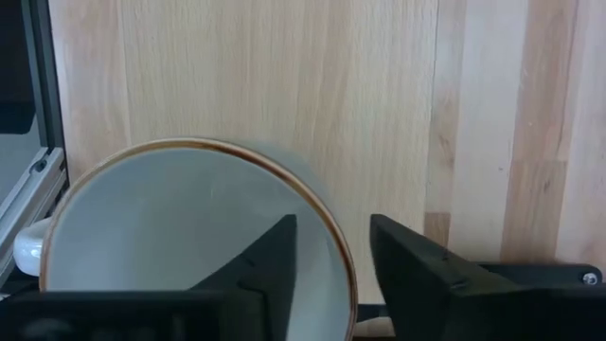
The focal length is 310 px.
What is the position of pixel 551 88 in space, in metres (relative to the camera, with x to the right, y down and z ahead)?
(0.186, -0.063, 0.229)

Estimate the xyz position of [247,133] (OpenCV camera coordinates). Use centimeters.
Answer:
(-3.8, -2.7, 21.0)

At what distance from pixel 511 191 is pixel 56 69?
0.366 m

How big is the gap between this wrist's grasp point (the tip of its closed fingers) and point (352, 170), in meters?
0.098

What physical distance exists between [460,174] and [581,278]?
0.114 metres

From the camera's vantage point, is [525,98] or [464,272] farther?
[525,98]

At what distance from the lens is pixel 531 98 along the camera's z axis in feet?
0.758

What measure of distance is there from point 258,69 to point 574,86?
0.766ft

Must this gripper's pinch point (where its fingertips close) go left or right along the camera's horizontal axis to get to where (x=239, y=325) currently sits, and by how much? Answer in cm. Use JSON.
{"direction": "left", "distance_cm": 2.0}

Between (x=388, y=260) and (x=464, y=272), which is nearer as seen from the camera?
(x=464, y=272)

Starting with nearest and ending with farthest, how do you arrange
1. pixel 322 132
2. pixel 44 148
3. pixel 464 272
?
pixel 464 272
pixel 322 132
pixel 44 148

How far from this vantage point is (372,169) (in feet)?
0.662

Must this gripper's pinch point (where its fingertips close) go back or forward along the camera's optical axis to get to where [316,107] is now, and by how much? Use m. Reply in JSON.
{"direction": "forward", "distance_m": 0.089}

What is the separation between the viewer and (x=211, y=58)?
0.207 m

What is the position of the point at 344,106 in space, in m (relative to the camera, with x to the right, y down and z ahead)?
(0.026, -0.042, 0.197)

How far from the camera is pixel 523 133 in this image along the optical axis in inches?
9.24

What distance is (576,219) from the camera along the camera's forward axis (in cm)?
24.2

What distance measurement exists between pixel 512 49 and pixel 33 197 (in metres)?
0.374

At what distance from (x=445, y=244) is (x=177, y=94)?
0.237m

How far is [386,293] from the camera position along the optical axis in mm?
89

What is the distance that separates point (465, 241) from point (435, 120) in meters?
0.101

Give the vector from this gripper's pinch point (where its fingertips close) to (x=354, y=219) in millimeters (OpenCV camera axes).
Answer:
(24, 13, 98)

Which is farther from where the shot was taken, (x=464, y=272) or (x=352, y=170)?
(x=352, y=170)

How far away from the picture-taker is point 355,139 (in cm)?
20.0

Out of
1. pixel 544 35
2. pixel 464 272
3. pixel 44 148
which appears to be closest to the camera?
pixel 464 272

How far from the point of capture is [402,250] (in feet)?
0.253

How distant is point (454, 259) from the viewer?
0.230 feet
